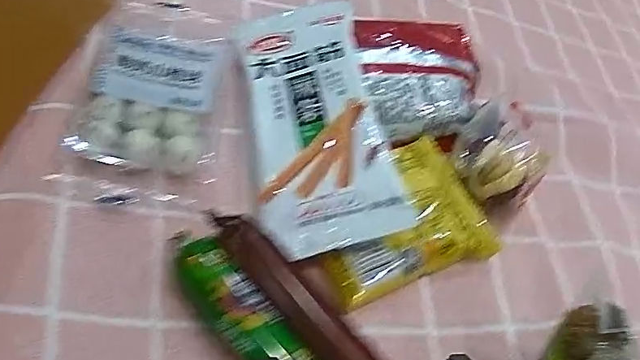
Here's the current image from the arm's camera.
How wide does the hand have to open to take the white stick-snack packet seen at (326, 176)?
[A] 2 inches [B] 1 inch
A
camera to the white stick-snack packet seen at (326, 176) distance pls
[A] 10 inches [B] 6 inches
A
